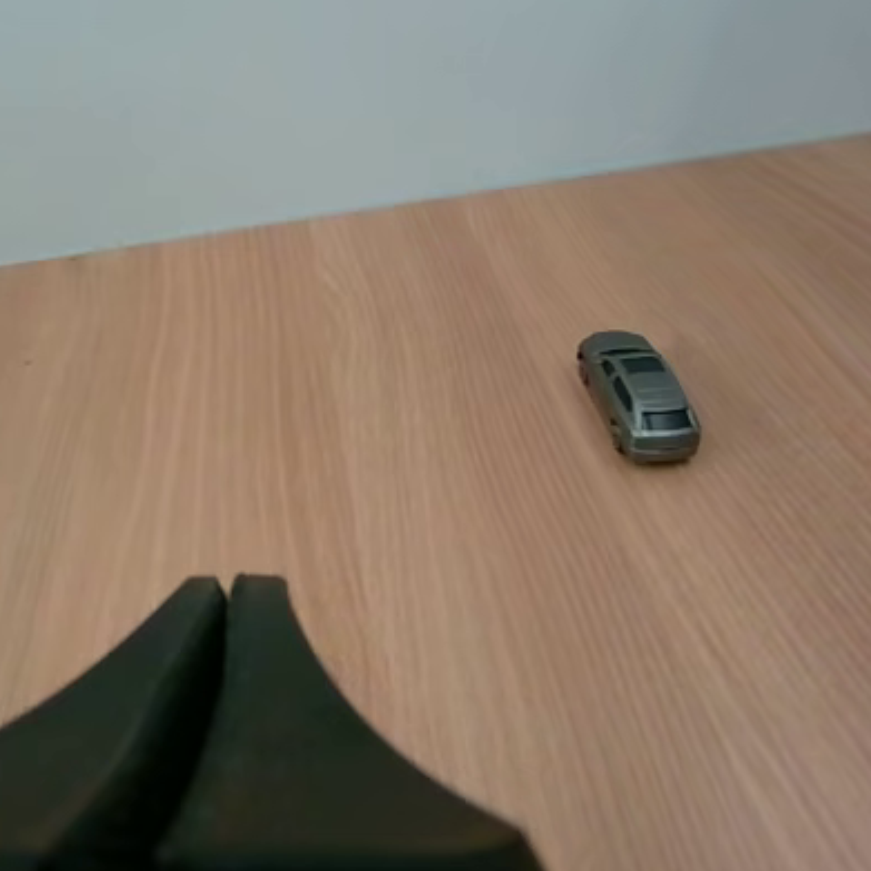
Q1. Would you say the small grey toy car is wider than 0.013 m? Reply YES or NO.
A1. YES.

